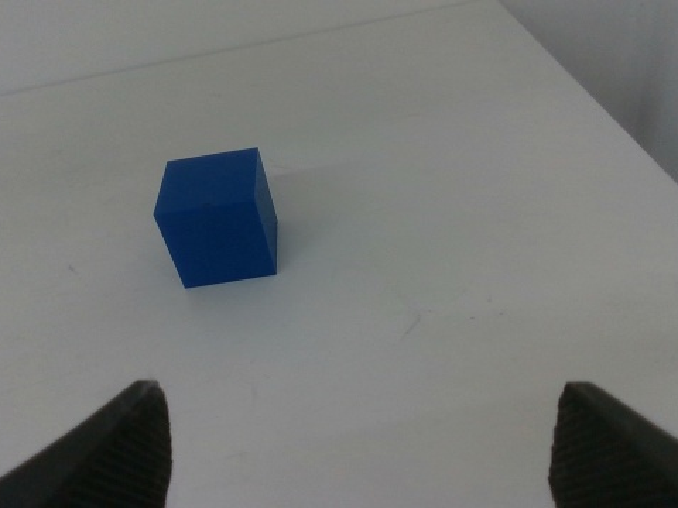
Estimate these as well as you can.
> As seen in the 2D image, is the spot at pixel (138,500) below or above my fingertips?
below
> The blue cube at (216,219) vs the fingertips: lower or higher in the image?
higher
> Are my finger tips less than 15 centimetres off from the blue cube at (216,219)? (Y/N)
N
